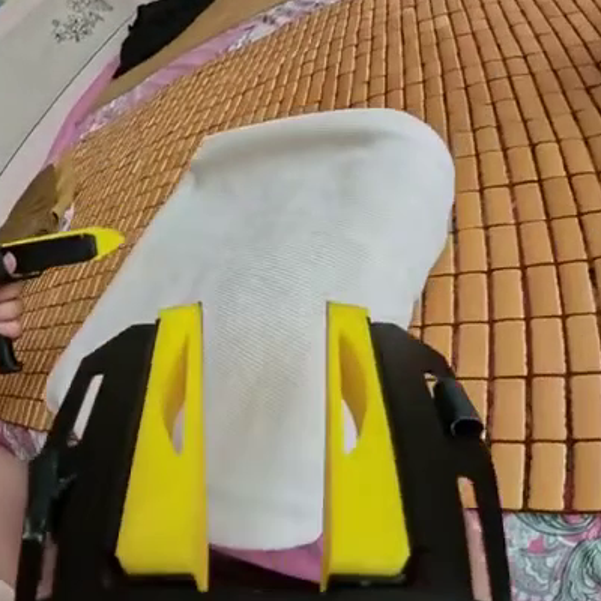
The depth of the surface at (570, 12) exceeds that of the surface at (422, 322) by 0.10 meters.
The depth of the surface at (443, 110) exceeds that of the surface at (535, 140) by 0.08 meters.
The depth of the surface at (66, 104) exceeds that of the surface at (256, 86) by 0.72 meters.
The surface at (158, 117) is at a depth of 0.87 meters.
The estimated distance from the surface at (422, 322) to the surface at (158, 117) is 0.81 meters.
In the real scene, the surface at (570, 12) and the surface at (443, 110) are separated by 0.25 meters, point to point.
